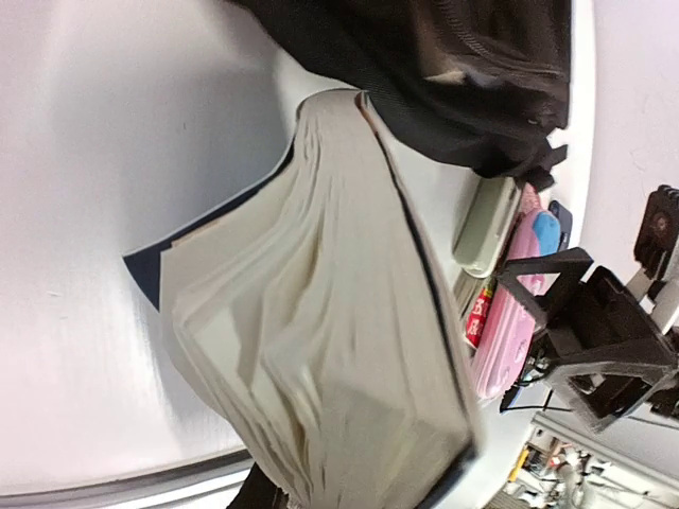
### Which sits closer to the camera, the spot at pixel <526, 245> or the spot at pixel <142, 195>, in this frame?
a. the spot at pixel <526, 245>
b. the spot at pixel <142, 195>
b

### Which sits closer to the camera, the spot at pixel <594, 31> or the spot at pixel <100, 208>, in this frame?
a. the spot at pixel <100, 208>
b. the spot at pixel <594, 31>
a

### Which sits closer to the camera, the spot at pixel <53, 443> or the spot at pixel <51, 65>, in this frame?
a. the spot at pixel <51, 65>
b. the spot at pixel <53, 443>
a

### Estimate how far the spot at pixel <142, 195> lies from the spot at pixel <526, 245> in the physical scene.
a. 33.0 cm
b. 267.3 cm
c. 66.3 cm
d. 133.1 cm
a

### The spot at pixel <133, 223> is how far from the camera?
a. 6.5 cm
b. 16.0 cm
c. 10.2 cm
b

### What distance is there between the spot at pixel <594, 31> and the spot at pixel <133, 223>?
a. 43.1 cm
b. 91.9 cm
b

